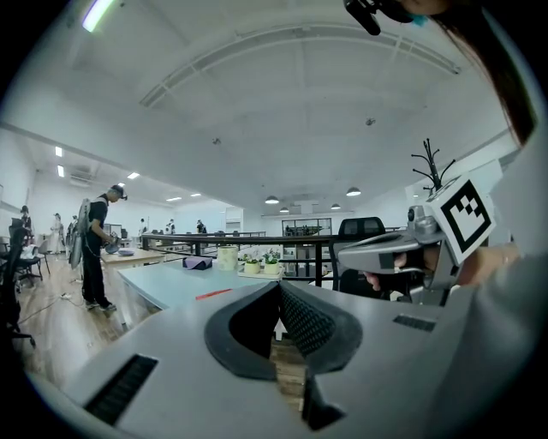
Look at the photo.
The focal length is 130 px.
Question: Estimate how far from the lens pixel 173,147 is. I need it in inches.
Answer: approx. 84.4 inches

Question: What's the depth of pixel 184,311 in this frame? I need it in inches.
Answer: approx. 2.3 inches

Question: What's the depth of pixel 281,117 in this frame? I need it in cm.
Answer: approx. 238.2 centimeters

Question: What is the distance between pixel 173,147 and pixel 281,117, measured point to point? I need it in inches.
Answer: approx. 95.3 inches

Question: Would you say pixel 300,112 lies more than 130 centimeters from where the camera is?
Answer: yes

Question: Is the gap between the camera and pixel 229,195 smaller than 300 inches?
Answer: yes

